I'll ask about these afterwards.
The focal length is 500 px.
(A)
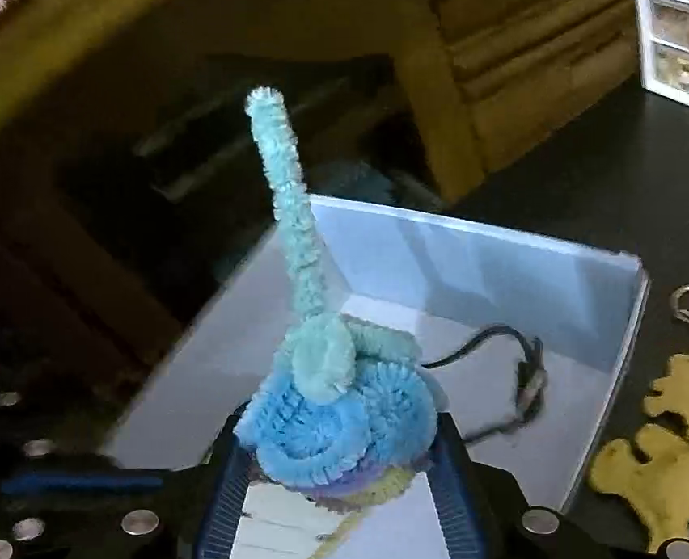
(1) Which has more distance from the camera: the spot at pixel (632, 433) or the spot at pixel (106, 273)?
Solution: the spot at pixel (106, 273)
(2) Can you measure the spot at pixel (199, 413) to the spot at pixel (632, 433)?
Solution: 19 cm
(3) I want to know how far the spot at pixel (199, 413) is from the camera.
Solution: 22 cm
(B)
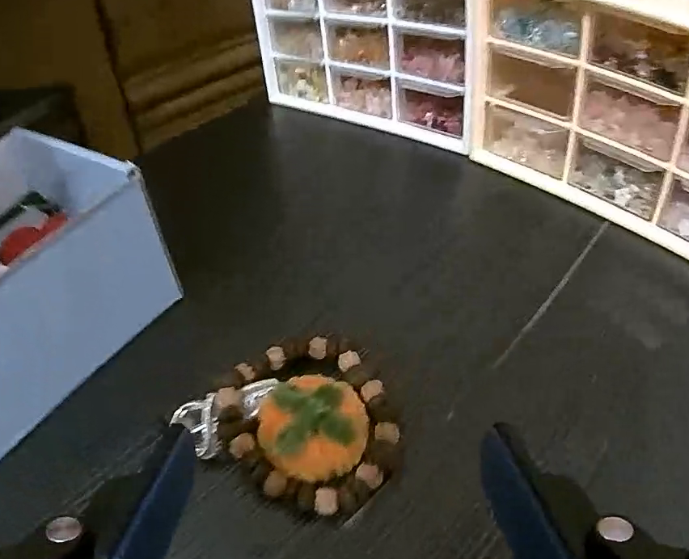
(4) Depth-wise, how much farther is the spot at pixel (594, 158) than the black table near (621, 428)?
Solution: 8 cm
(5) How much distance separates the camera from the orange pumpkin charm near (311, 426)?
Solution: 15 cm
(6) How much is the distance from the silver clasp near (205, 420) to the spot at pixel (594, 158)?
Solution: 23 cm
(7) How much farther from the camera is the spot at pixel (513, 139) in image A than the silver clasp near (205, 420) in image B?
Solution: 29 cm
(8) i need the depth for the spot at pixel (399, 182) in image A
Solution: 46 cm
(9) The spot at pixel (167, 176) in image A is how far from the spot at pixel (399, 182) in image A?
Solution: 21 cm
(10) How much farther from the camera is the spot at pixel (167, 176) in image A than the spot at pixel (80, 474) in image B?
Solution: 21 cm
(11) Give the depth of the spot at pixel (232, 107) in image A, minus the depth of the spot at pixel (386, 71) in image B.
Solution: 6 cm
